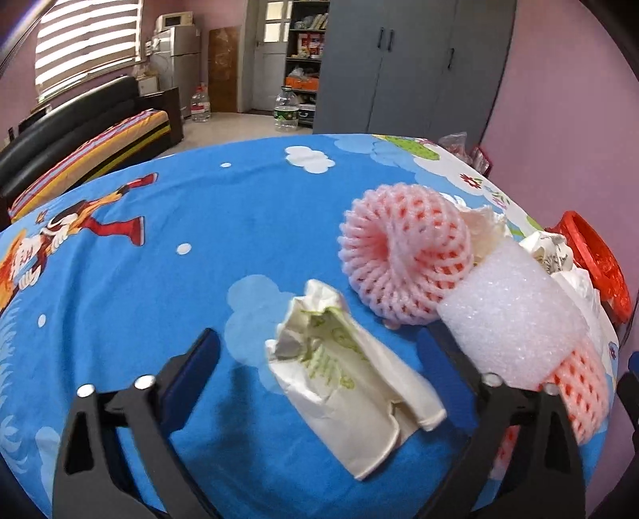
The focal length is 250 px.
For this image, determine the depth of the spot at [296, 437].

about 10.0 cm

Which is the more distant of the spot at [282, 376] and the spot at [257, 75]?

the spot at [257, 75]

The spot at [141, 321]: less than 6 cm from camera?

nope

